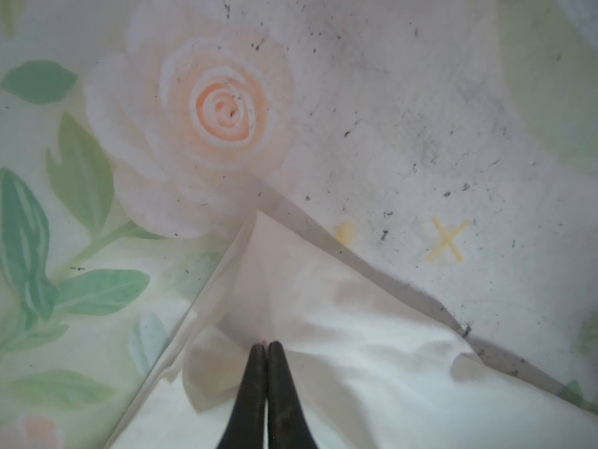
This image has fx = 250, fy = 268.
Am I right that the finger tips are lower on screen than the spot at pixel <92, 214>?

Yes.

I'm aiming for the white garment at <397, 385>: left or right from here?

Right.

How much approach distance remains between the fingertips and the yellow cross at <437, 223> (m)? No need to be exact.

0.06 metres.

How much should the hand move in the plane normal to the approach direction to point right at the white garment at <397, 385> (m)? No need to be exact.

0.08 metres right; 0.06 metres down.

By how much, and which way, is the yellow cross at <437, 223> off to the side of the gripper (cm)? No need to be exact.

10 centimetres right.

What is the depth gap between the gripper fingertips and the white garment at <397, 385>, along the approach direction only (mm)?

29 millimetres.

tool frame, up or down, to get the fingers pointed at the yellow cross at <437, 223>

Up.

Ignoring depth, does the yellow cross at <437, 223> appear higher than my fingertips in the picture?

Yes.

